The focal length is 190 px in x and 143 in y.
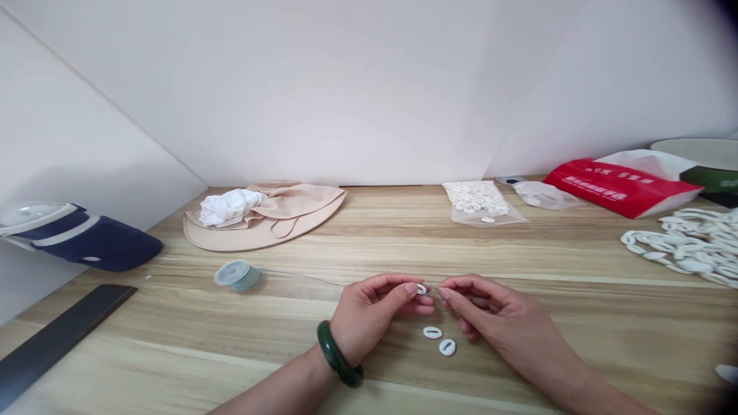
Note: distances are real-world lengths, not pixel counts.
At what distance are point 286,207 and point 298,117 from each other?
1091 millimetres

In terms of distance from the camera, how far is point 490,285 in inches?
7.65

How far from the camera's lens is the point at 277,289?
275 millimetres

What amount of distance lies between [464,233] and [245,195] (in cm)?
47.4

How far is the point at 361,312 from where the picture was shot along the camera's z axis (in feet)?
0.600

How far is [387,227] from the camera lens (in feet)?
1.190

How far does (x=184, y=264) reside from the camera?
0.328 metres

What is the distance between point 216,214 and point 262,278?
21.7 cm

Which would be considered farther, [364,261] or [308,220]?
[308,220]

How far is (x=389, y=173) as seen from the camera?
123.7 centimetres

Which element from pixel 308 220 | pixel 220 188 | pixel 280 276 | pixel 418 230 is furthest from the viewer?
pixel 220 188

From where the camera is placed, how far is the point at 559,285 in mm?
258

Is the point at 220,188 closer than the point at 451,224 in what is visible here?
No

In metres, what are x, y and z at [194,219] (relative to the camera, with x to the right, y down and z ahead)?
(-0.425, 0.040, 0.423)

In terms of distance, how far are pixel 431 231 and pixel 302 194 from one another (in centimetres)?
31.1

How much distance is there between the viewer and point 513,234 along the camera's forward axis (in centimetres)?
33.1

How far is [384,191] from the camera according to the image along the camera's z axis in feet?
1.510

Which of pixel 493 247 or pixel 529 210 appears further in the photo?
pixel 529 210

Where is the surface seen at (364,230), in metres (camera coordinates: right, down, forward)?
(-0.010, 0.060, 0.361)

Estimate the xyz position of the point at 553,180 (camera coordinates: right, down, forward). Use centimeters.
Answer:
(38.3, -7.4, 41.2)

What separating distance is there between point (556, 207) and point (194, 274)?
2.207ft

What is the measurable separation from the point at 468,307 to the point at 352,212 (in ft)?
0.919

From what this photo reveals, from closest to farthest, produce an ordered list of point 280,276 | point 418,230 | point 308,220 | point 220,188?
point 280,276, point 418,230, point 308,220, point 220,188
